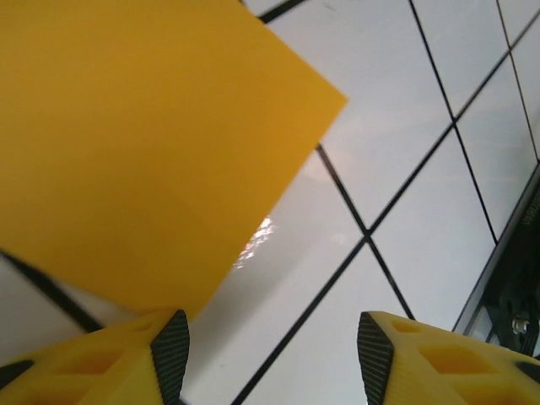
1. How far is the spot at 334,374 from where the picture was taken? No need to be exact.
The spot at 334,374 sits about 14 centimeters away.
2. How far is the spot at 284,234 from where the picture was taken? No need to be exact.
The spot at 284,234 sits about 13 centimeters away.
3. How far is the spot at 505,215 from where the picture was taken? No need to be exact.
The spot at 505,215 sits about 24 centimeters away.
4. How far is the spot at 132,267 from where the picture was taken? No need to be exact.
The spot at 132,267 sits about 10 centimeters away.
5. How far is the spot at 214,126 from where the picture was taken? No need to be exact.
The spot at 214,126 sits about 11 centimeters away.
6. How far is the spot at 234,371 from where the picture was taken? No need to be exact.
The spot at 234,371 sits about 12 centimeters away.
